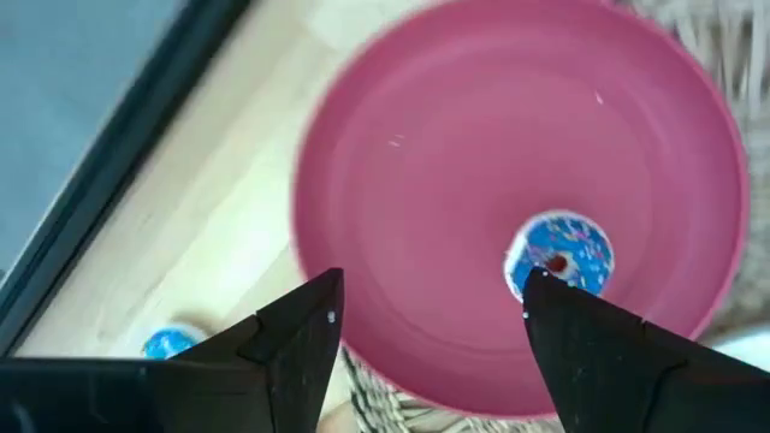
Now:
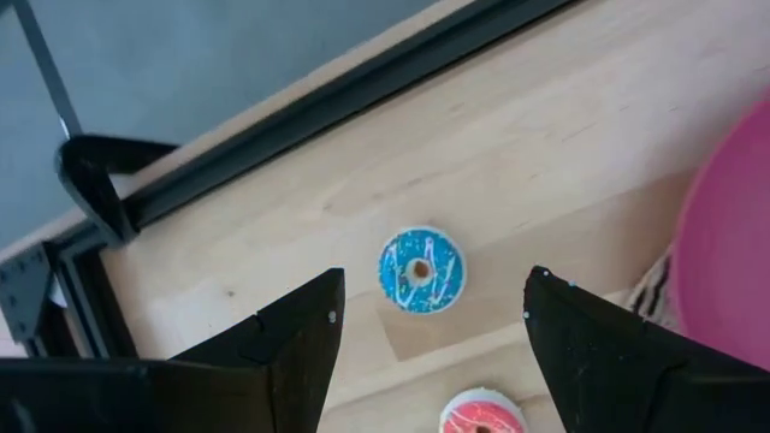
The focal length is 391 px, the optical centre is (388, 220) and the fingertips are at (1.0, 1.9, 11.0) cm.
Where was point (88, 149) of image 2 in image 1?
out of view
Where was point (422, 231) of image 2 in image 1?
[160, 332]
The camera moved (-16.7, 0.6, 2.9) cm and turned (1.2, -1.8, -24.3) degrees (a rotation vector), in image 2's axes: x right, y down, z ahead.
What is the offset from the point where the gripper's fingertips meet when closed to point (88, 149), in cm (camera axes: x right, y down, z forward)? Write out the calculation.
Same point in image 1: out of view, so can't triangulate
Depth by eye ≈ 23.6 cm
Right of the camera ≈ -18.4 cm
Down from the camera ≈ -4.4 cm
From the fingertips = (right, down, depth) - fingertips = (-18.4, -4.4, 23.6) - (1.0, 1.9, 11.0) = (-19.4, -6.3, 12.6) cm
Would the fingertips close on that exact spot? no
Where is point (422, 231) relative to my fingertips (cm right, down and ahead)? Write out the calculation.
Same point in image 1: (160, 332)
Lens distortion: small
Corrected for the turn = (160, 332) rotated by (-1.2, 1.8, 24.3) degrees = (148, 239)
Shift in x = 148 - 422 = -274 px
Pixels from centre = 148 - 388 = -240 px
Depth = (focal length × move right - pixels from centre × move ahead) / shift = (391 × (-16.7) - (-240) × 2.9) / (-274) = (-6529.7 - (-696)) / (-274) = -5833.7 / (-274) = 21.3 cm
Right of the camera = (x - centre x) × depth / focal length = (422 - 388) × 21.3 / 391 = 1.9 cm
Down from the camera = (y - centre y) × depth / focal length = (231 - 220) × 21.3 / 391 = 0.6 cm
From the fingertips = (right, down, depth) - fingertips = (1.9, 0.6, 21.3) - (1.0, 1.9, 11.0) = (0.9, -1.3, 10.3) cm
Would the fingertips close on that exact spot? no
